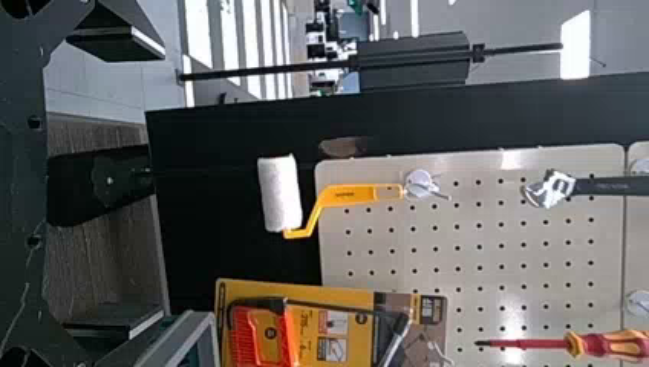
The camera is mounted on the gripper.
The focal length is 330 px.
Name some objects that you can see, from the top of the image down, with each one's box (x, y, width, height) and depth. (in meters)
1. white pegboard: [315, 145, 310, 222]; 0.440 m
2. yellow paint roller: [257, 156, 149, 83]; 0.359 m
3. white hook: [404, 170, 48, 30]; 0.434 m
4. red screwdriver: [476, 330, 173, 32]; 0.348 m

